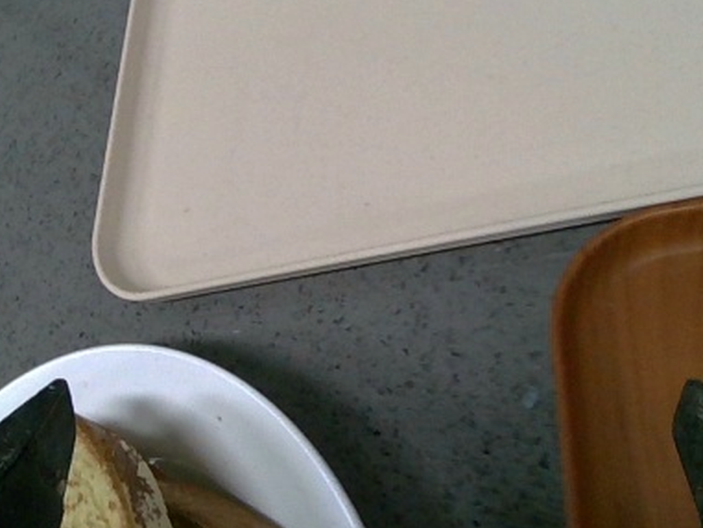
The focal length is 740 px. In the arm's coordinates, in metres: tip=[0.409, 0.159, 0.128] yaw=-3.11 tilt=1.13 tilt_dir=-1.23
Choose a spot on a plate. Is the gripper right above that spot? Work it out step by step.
Plate: pixel (179, 408)
Where the gripper would land: (563, 512)
Offset right in the image ≈ -0.111 m
Offset up in the image ≈ 0.038 m
Image right, in the arm's axes = (cos(yaw), sin(yaw)) = (cos(-3.11), sin(-3.11)) = (-1.000, -0.032)
Image up, in the arm's axes = (-sin(yaw), cos(yaw)) = (0.032, -1.000)
Move = offset right · image right + offset up · image up = -0.111 · (-1.000, -0.032) + 0.038 · (0.032, -1.000) = (0.112, -0.034) m
Target = tip + move = (0.409, 0.159) + (0.112, -0.034) = (0.521, 0.125) m
Length of the move = √(0.112² + (-0.034)²) = 0.117 m
Lined up (within 0.02 m)? 0.117 ≥ 0.02, so no
